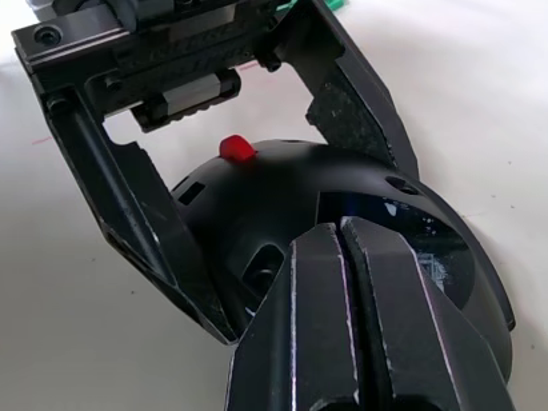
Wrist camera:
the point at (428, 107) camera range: 18.4 cm
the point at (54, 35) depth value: 12.8 cm
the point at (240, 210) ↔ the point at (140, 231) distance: 2.3 cm
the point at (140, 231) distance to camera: 12.0 cm
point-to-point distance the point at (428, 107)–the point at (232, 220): 9.7 cm
